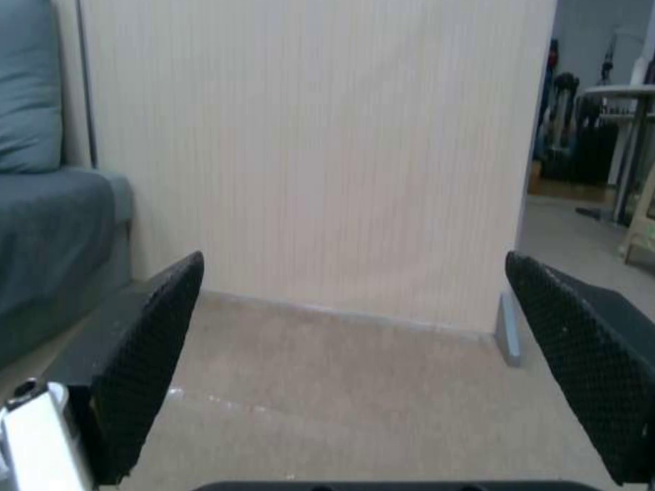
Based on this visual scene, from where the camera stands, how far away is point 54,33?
3.320 ft

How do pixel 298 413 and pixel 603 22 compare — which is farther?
pixel 603 22

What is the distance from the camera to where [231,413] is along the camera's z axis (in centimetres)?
73.2

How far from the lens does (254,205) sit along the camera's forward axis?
1073 millimetres

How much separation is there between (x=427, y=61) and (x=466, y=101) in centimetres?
12.5

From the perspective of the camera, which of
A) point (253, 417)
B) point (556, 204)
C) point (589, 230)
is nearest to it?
point (253, 417)

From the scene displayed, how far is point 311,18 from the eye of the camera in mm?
917

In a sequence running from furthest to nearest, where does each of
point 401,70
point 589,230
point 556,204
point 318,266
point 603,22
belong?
point 603,22 > point 556,204 > point 589,230 > point 318,266 > point 401,70

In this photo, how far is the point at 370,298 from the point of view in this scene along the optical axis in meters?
1.087

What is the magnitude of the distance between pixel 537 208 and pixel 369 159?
2.407 metres

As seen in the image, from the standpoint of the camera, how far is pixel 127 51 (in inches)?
40.11

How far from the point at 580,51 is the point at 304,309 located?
610.7 cm

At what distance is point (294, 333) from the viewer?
1004mm

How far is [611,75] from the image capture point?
16.725ft

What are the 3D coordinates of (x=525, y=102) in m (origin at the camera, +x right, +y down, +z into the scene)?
(0.492, -0.266, 0.867)

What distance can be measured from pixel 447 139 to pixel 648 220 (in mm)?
1334

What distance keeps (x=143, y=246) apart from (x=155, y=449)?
664 millimetres

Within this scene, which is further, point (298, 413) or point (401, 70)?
point (401, 70)

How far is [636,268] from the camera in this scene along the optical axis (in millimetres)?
1639

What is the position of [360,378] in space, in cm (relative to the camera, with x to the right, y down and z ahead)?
(7.8, 24.1, 84.1)

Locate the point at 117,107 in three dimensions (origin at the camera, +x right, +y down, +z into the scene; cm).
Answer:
(-65.2, -32.2, 106.3)

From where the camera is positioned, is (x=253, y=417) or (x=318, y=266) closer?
(x=253, y=417)

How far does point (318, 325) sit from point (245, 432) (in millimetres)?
395
